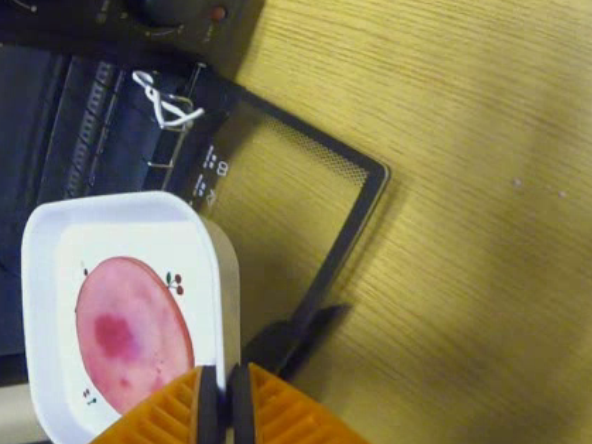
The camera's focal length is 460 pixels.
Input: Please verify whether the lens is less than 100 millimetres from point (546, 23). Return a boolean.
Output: false
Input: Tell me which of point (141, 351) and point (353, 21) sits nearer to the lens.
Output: Point (141, 351) is closest.
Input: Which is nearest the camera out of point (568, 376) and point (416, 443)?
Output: Point (568, 376) sits closer.
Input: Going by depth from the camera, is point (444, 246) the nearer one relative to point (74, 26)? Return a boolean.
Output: false
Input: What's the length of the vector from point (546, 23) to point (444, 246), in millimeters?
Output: About 136 millimetres, straight-line.
